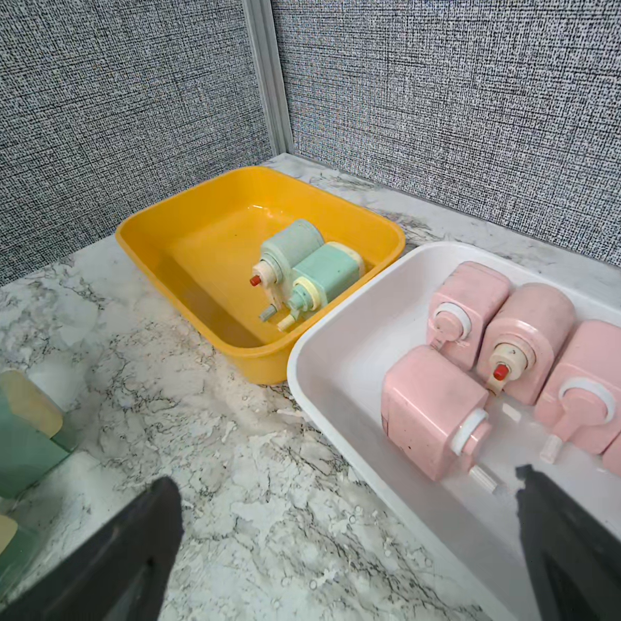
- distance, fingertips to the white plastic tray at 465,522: 21.7 centimeters.
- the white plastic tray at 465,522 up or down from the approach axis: Down.
